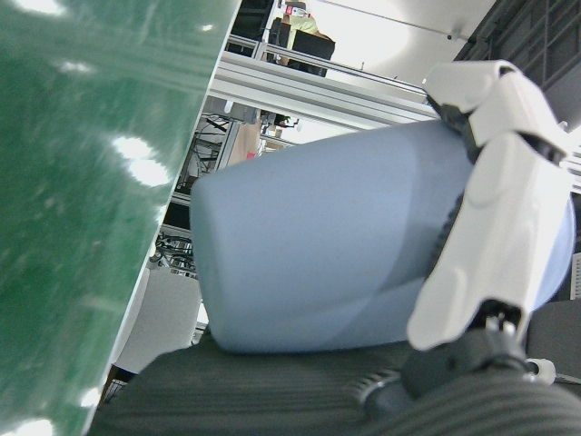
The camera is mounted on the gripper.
1. Find the distance between the cup near (336, 245) and the surface at (472, 271). (Unit: metres)
0.039 m
2. Camera distance of the cup near (336, 245)? (Unit: metres)
0.108 m
3. Where along the depth axis is the surface at (472, 271), counting from the camera? (Unit: metres)
0.076 m
4. Need to know the nearer one: the surface at (113, 142) or the surface at (493, 421).
the surface at (493, 421)
5. Give the depth of the surface at (270, 86) relative to the camera. (Unit: metres)
0.594 m
6. Tell me how far into the scene the surface at (225, 231) sits, measured from the camera. (Unit: metres)
0.108 m
7. Tell me if the surface at (91, 154) is beyond 0.4 m from the camera. Yes or no?
no
8. At what distance from the camera does the surface at (123, 238) appear? (Unit: metres)
0.243 m
